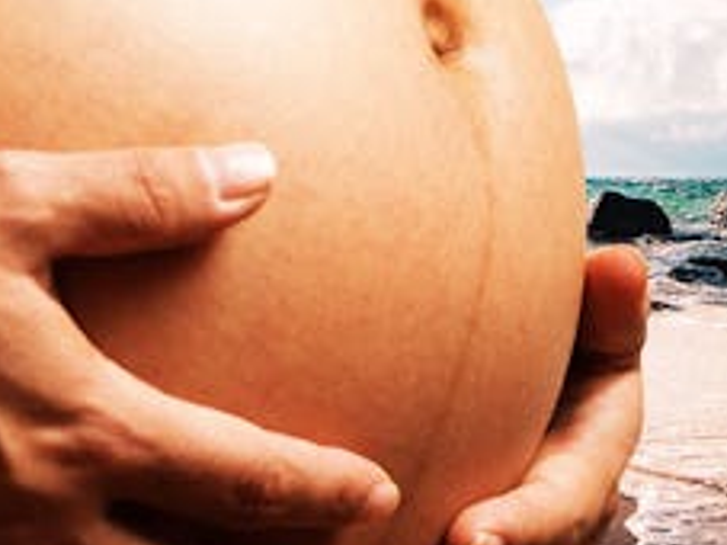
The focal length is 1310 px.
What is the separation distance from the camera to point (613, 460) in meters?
1.16

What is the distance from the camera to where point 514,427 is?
1033 millimetres

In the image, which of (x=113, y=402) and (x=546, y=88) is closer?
(x=113, y=402)

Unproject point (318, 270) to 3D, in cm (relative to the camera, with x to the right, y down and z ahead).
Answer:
(-3, 0, 88)

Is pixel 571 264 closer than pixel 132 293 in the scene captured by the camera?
No

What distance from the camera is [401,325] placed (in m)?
0.92

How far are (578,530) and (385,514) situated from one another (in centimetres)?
28

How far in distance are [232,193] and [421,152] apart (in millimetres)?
175

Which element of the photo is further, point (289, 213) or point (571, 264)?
point (571, 264)

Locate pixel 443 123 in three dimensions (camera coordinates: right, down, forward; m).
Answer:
(0.06, -0.11, 0.96)

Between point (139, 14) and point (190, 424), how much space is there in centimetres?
27

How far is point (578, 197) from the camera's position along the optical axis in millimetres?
1133

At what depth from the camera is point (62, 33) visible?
0.84 metres

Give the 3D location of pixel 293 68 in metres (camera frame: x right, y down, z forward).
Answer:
(-0.05, -0.14, 0.89)

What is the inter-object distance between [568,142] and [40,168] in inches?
20.0

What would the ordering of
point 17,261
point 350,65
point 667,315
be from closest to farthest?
point 17,261 < point 350,65 < point 667,315

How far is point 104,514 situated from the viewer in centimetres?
78

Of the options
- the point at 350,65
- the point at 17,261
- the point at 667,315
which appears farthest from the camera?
the point at 667,315

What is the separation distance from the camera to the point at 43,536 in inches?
30.4

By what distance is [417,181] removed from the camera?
3.05 ft

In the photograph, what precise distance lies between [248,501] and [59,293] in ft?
0.54

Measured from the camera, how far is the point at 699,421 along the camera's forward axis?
5.09 metres

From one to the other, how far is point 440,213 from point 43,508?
336 mm
